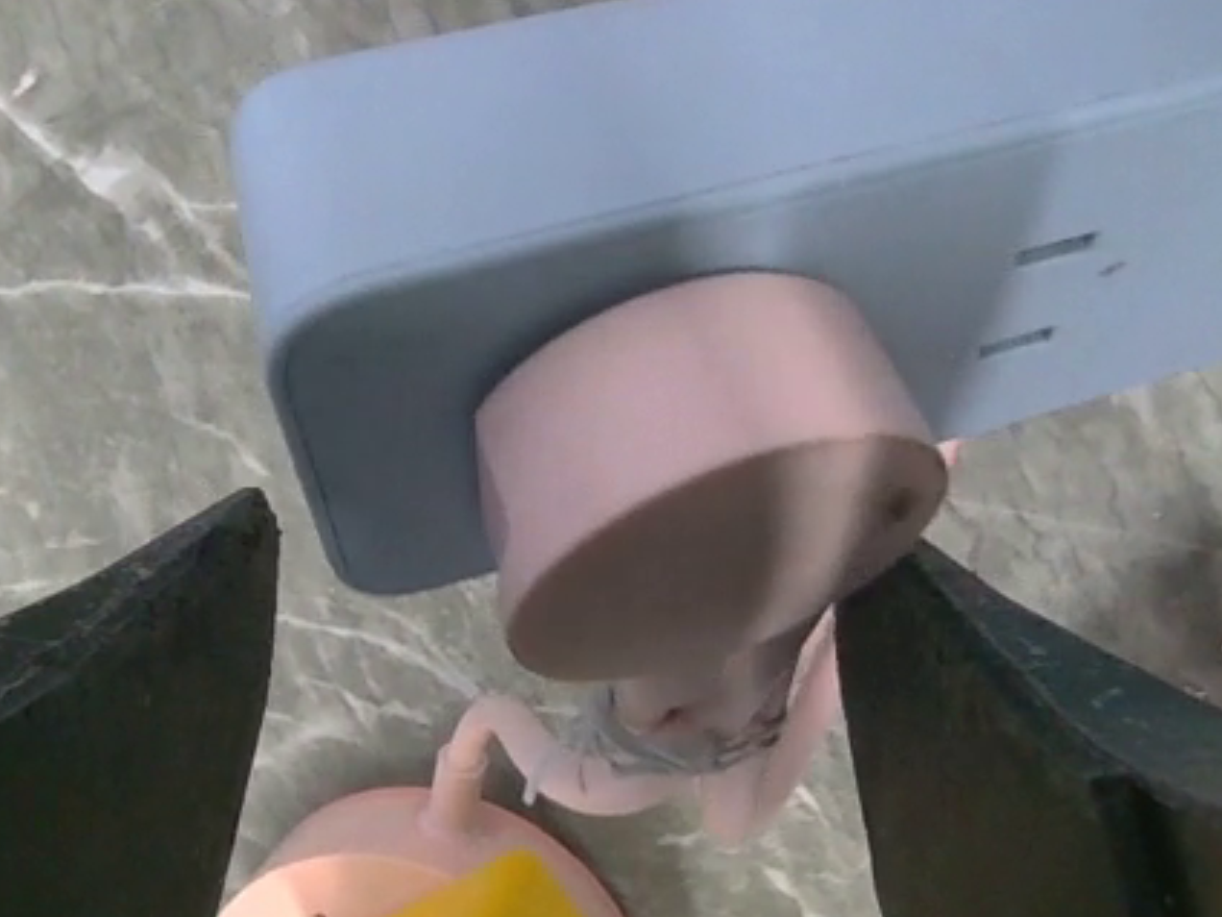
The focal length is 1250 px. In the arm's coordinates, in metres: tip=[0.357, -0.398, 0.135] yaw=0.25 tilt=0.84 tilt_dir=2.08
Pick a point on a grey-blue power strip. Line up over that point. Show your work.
Grey-blue power strip: pixel (1142, 134)
Spot straight below the gripper: (556, 525)
Gap right in the image ≈ 0.059 m
Gap up in the image ≈ 0.042 m
Image right, in the arm's axes = (cos(yaw), sin(yaw)) = (cos(0.25), sin(0.25)) = (0.969, 0.247)
Image up, in the arm's axes = (-sin(yaw), cos(yaw)) = (-0.247, 0.969)
Move = gap right × image right + gap up × image up = 0.059 × (0.969, 0.247) + 0.042 × (-0.247, 0.969) = (0.047, 0.055) m
New position = tip + move = (0.357, -0.398) + (0.047, 0.055) = (0.404, -0.343) m
Distance to move = √(0.047² + 0.055²) = 0.072 m
Already lined up (within 0.02 m)? 0.072 ≥ 0.02, so no
